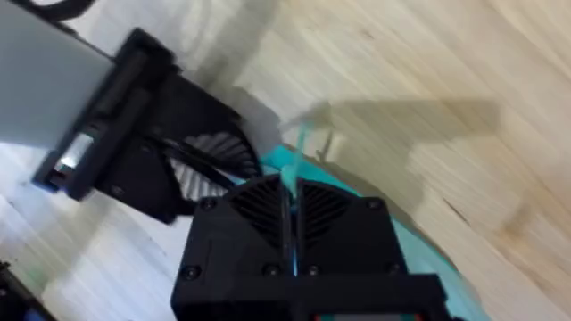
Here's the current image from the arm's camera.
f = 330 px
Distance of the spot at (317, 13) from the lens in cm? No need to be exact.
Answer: Estimated at 29 cm.
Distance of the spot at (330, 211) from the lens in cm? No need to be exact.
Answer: Estimated at 17 cm.
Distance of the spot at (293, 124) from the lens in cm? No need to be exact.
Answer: Estimated at 30 cm.
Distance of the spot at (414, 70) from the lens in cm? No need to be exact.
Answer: Estimated at 28 cm.
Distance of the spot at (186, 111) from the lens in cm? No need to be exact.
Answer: Estimated at 19 cm.
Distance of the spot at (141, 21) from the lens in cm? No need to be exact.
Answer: Estimated at 31 cm.
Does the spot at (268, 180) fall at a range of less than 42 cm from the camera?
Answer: yes
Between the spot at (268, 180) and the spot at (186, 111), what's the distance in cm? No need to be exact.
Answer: 6 cm
